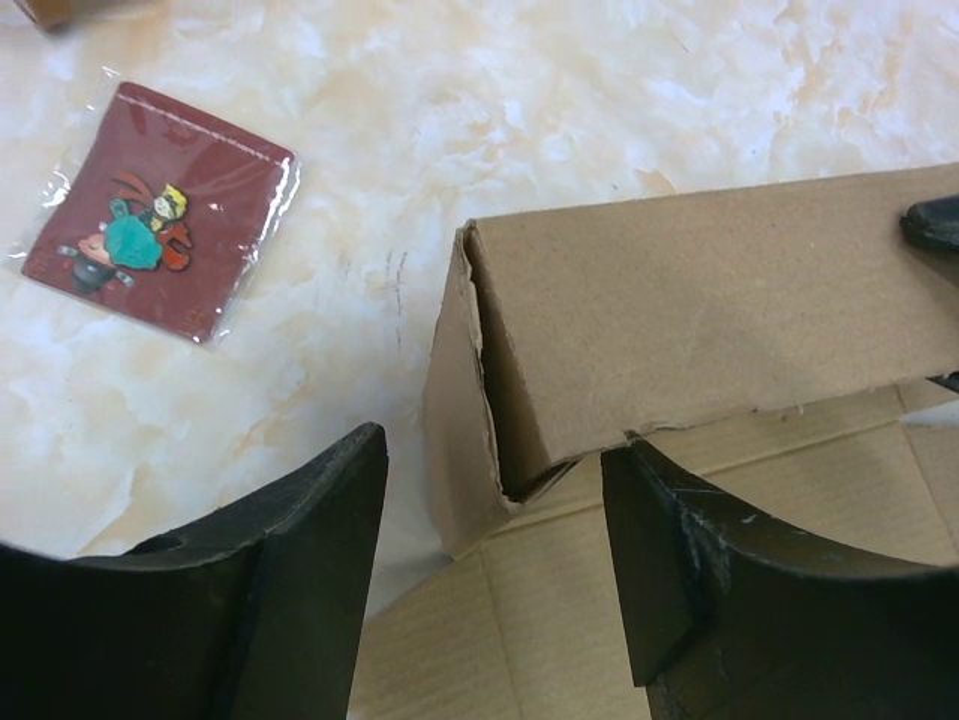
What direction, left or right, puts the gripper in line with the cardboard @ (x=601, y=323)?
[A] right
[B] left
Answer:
[A] right
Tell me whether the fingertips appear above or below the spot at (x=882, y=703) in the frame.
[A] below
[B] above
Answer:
[B] above
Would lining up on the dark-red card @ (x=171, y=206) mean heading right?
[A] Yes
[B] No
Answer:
[B] No
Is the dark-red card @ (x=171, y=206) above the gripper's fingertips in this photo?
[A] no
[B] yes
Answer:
[B] yes
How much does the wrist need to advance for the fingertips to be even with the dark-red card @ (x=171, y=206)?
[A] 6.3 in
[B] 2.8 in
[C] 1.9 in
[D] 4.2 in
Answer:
[B] 2.8 in
